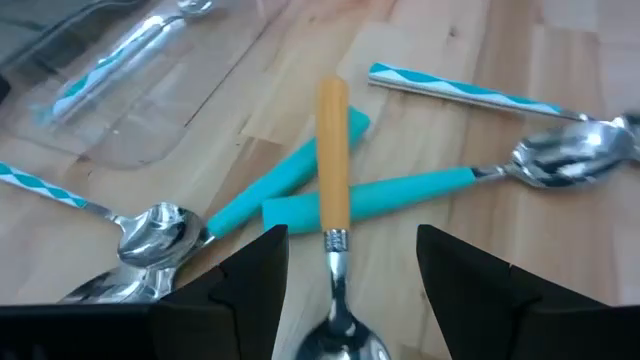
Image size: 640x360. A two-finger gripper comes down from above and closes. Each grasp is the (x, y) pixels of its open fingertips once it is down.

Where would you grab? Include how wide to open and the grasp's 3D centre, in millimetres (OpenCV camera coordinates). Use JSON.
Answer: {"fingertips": [[56, 93], [143, 79]], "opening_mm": 65, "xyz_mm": [-168, -73, 241]}

